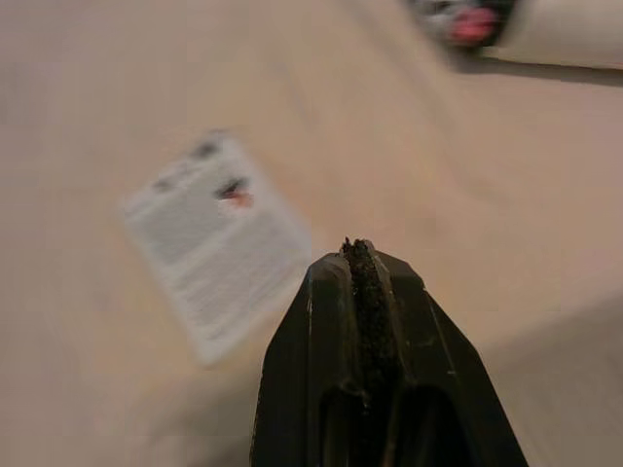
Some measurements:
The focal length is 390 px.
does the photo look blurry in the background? yes, the things behind the gripper are out of focus.
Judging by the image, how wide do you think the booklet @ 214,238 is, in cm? 12.2cm
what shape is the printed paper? rectangular
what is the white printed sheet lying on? a pale, pinkish-beige surface
